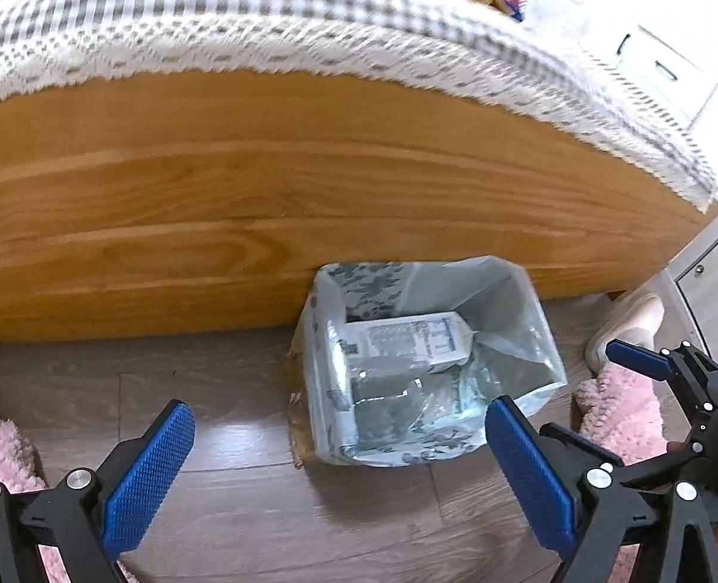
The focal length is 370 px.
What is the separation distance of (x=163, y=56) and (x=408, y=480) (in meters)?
0.530

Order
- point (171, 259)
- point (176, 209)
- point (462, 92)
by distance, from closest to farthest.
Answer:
point (462, 92) → point (176, 209) → point (171, 259)

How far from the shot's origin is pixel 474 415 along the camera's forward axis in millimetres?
499

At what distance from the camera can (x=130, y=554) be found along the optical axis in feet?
0.983

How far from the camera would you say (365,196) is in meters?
0.300

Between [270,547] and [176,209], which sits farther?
[270,547]

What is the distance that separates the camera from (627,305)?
32.44 inches

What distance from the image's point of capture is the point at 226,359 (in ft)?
1.587

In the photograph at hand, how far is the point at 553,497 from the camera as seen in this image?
6.5 centimetres

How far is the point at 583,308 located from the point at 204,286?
817mm

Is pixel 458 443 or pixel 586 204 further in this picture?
pixel 586 204

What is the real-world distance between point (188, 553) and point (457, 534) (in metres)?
0.365

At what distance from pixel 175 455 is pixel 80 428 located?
442 mm

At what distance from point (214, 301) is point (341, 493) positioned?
0.958 feet

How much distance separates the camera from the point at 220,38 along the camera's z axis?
157 mm

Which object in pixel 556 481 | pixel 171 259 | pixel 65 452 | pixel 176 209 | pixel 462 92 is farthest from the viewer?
pixel 65 452

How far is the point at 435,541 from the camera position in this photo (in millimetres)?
412

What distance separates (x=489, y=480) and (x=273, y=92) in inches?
22.06

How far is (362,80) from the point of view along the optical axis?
0.204m

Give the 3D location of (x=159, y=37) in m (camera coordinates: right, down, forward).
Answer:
(-0.109, -0.144, 0.145)

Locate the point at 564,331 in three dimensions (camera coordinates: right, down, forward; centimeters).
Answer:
(44.9, 8.4, 70.1)

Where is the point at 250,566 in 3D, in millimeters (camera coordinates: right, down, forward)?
(-128, 340, 341)

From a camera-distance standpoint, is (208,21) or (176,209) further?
(176,209)
